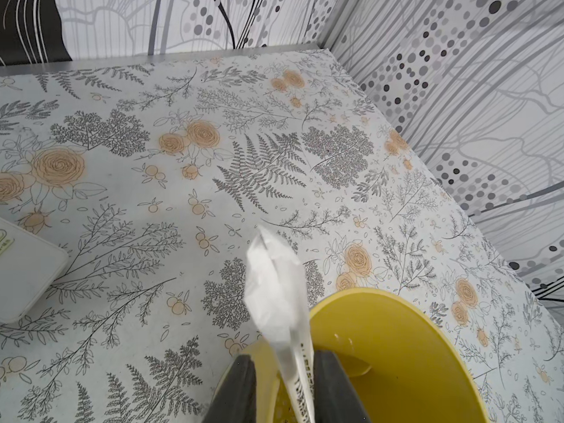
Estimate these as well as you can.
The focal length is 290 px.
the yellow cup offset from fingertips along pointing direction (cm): 4.5
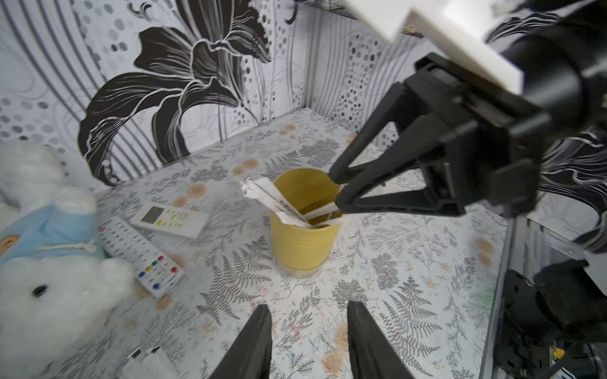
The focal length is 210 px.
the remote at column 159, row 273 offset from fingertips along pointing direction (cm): 18.8
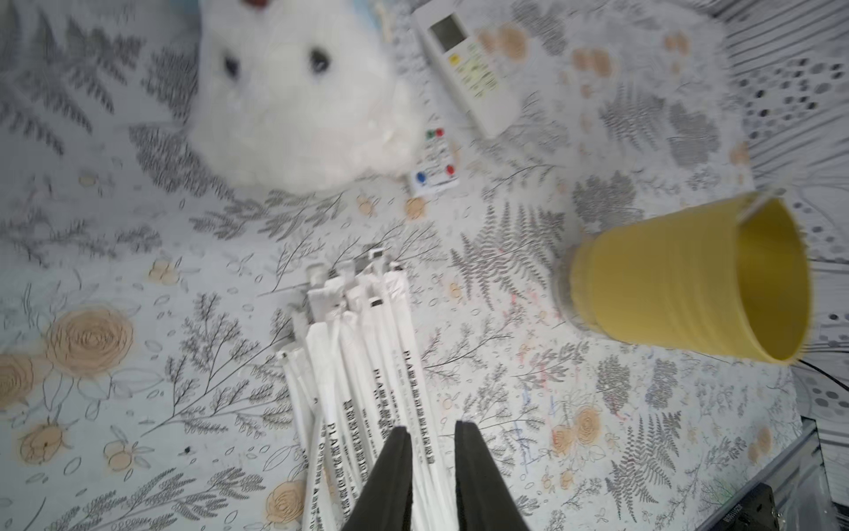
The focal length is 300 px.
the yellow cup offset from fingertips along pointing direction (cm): 12.1
